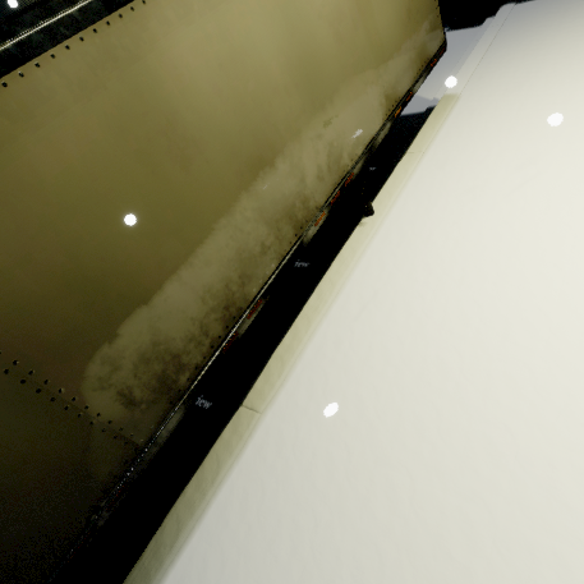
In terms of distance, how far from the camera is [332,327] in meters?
4.94

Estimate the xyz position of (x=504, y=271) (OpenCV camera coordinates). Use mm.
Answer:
(2358, -226, 4340)

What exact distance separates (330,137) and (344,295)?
6.37 feet

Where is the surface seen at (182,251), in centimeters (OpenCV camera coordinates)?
(-92, -35, 358)

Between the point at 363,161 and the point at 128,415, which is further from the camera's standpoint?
the point at 363,161

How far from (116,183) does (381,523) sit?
334cm

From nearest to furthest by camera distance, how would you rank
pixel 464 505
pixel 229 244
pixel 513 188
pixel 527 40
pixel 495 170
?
pixel 464 505
pixel 229 244
pixel 513 188
pixel 495 170
pixel 527 40

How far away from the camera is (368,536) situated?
324 cm

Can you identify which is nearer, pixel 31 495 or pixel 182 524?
pixel 31 495

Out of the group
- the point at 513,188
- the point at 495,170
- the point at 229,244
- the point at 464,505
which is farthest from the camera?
the point at 495,170

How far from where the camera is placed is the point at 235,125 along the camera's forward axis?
383cm

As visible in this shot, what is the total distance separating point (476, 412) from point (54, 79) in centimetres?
401

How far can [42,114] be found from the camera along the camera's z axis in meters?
2.72

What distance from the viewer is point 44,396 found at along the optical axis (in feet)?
9.64

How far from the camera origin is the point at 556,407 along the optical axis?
3.20m

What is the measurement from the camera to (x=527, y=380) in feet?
11.3

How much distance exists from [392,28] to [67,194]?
4.97 metres

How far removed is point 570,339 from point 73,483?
14.0 ft

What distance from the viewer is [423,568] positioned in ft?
9.55

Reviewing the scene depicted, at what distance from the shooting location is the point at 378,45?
211 inches

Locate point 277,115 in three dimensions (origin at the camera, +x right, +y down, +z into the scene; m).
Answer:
(-0.13, -1.80, 4.19)

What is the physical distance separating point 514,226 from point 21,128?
4784 millimetres

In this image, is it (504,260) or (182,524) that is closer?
(182,524)
